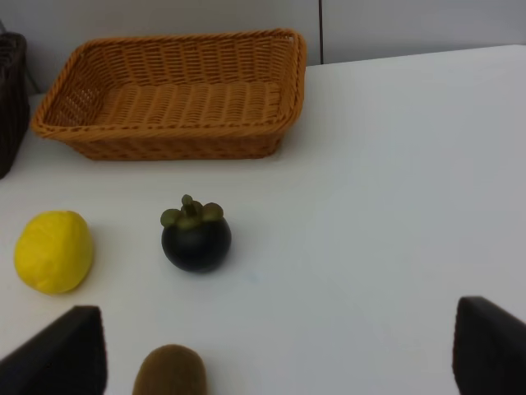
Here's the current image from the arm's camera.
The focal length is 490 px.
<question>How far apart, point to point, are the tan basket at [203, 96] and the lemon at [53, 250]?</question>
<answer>30.6 cm</answer>
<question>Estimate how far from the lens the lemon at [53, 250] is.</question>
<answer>42.3 cm</answer>
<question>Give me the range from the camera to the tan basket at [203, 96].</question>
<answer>65.1 cm</answer>
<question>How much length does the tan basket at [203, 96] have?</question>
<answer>29.2 cm</answer>
